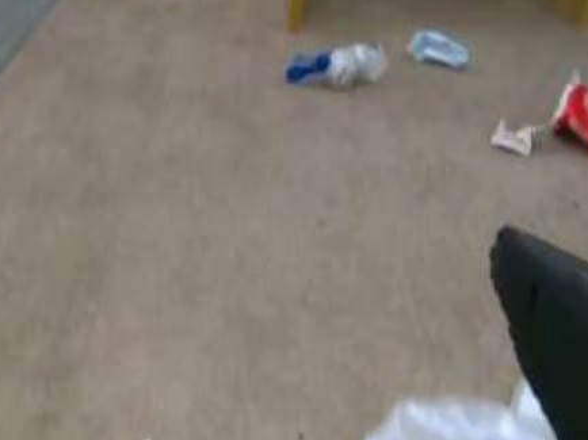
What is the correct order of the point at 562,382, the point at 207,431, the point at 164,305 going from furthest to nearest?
1. the point at 164,305
2. the point at 207,431
3. the point at 562,382

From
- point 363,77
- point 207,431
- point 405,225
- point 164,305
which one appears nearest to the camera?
point 207,431

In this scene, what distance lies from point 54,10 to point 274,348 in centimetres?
101.3

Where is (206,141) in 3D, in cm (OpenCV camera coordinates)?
(-14.3, -9.5, 106.4)

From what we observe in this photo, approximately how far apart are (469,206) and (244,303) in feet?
1.246

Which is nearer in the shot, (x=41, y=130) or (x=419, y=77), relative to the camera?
(x=41, y=130)

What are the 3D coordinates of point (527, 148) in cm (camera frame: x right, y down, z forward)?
(36.4, -8.4, 112.0)

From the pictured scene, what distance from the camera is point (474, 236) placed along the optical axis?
933 mm

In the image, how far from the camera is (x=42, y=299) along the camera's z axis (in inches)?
29.22

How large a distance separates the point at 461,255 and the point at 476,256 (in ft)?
0.064

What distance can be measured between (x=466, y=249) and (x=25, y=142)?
0.669 m

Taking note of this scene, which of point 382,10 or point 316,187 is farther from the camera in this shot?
point 382,10

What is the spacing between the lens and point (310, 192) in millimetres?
975

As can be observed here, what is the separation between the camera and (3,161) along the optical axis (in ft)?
3.139

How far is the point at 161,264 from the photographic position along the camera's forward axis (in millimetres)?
815

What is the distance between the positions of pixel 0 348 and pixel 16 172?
325mm

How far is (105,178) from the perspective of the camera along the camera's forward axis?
3.124 ft

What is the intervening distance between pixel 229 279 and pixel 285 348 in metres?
0.116

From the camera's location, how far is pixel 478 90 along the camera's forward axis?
1.295m

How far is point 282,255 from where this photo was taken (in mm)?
857

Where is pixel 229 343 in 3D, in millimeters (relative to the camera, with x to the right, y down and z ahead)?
(-72, 103, 728)

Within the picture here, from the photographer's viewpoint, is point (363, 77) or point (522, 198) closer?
point (522, 198)

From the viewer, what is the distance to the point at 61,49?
1.290m
